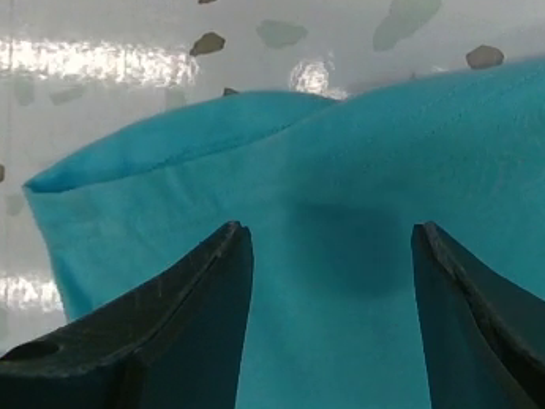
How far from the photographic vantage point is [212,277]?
0.357ft

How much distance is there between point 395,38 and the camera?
173mm

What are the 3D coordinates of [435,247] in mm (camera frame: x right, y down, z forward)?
(32, 8, 122)

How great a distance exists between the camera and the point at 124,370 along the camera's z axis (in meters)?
0.067

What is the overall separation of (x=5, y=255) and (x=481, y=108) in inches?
6.01

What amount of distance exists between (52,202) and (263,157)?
0.212 feet

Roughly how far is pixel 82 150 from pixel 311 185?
0.071 m

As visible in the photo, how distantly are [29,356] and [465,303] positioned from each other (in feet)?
0.194

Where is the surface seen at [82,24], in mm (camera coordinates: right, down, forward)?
(-56, -54, 187)

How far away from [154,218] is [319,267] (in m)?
0.052

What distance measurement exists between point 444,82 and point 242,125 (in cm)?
6.0

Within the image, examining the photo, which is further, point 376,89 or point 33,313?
point 33,313

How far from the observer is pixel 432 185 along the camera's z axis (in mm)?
176

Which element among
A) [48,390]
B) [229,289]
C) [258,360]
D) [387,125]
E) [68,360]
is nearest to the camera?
[48,390]

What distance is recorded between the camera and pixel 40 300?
207mm

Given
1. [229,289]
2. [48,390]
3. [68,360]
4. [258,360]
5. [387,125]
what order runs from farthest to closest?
1. [258,360]
2. [387,125]
3. [229,289]
4. [68,360]
5. [48,390]

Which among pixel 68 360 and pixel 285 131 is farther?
pixel 285 131

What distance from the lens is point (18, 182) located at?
0.200m

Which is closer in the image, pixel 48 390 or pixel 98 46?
pixel 48 390

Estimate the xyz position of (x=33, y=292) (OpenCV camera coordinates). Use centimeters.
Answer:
(-7.5, 2.8, 20.7)

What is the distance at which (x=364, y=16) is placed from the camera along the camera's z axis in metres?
0.173

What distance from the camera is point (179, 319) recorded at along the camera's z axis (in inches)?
3.55

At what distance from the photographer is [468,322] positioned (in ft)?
0.290
